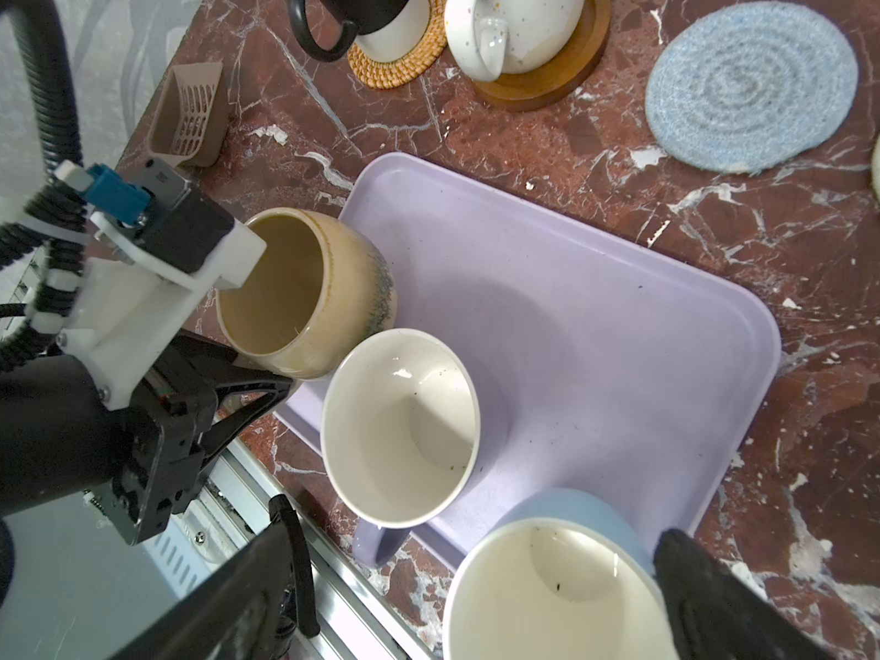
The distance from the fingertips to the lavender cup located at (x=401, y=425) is 16.3 cm.
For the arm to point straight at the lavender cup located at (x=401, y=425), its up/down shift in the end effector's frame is 7.8 cm down.
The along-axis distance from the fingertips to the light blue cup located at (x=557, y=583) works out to 7.0 cm.
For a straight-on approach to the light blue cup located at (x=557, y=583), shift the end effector 5.6 cm right and 13.3 cm down.
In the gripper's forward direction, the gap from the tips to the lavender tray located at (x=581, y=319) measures 15.8 cm.
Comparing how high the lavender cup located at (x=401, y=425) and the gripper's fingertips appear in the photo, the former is higher.
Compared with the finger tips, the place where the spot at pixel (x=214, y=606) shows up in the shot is lower.
